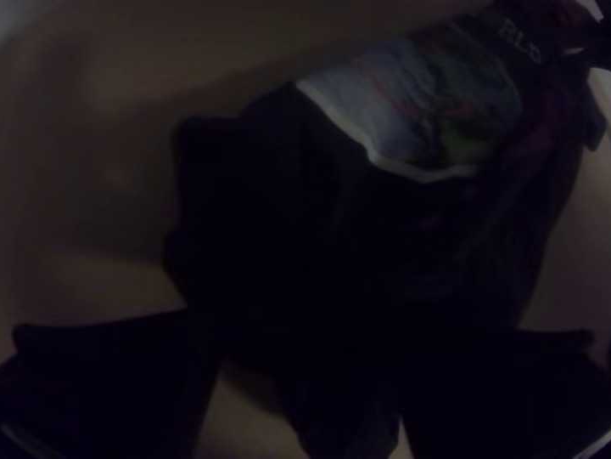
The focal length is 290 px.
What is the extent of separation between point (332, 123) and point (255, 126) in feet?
0.127

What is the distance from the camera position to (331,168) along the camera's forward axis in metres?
0.123

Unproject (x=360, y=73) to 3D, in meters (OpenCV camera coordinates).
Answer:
(0.032, -0.090, 0.151)

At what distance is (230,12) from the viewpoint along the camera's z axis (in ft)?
0.588

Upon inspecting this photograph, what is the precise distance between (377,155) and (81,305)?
18.2 centimetres

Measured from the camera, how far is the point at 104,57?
0.502ft

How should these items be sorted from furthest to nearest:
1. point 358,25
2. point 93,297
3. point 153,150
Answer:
point 358,25 → point 153,150 → point 93,297

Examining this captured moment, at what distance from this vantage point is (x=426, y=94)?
0.557 feet

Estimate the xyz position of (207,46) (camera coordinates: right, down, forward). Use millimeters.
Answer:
(-68, -129, 168)

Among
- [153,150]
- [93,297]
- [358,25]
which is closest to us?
[93,297]

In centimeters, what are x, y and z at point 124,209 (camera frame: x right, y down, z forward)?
(-9.9, -1.1, 13.8)

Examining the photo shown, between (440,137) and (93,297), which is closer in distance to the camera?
(93,297)

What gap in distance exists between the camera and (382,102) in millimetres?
154

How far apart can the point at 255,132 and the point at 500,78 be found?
23.0cm

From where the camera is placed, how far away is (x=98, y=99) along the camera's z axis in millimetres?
147

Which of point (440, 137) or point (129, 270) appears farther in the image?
point (440, 137)

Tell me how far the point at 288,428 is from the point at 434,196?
14.9cm

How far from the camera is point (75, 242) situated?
12.9 cm

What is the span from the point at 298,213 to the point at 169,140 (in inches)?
3.66

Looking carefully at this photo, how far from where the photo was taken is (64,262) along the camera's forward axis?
4.93 inches

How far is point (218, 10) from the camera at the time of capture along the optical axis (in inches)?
7.00

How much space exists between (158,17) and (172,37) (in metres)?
0.037
